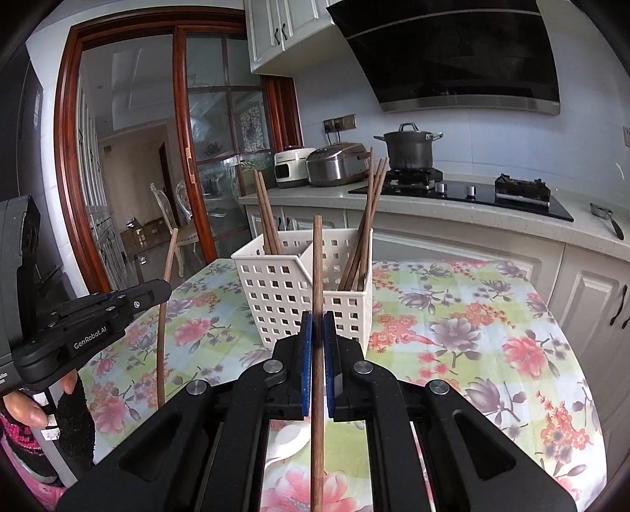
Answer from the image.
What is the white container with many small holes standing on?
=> It is standing on a table covered with a floral cloth.
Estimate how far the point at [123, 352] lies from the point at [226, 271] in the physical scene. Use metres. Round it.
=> 0.3
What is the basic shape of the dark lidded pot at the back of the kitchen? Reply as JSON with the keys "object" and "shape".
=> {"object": "pot", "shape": "cylindrical"}
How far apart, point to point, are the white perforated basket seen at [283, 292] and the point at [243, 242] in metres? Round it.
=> 1.5
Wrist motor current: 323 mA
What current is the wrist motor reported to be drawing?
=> 323 mA
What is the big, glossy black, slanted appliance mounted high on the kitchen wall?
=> A range hood
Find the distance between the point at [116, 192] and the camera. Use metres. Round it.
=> 3.9
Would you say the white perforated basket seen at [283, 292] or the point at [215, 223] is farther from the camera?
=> point at [215, 223]
